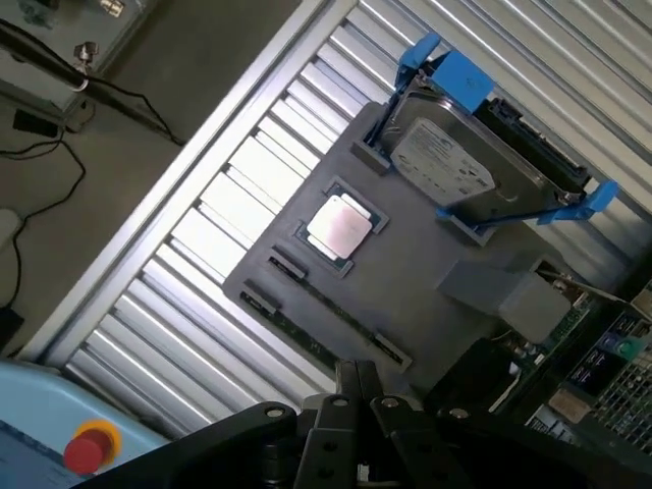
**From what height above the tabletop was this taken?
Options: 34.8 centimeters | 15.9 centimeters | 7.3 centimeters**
34.8 centimeters

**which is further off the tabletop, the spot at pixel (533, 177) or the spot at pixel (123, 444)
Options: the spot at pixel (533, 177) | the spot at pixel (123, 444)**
the spot at pixel (533, 177)

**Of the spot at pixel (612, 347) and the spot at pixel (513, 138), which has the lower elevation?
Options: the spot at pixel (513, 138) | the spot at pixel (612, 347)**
the spot at pixel (612, 347)

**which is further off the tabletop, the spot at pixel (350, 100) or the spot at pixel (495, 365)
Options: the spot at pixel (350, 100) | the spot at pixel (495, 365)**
the spot at pixel (495, 365)

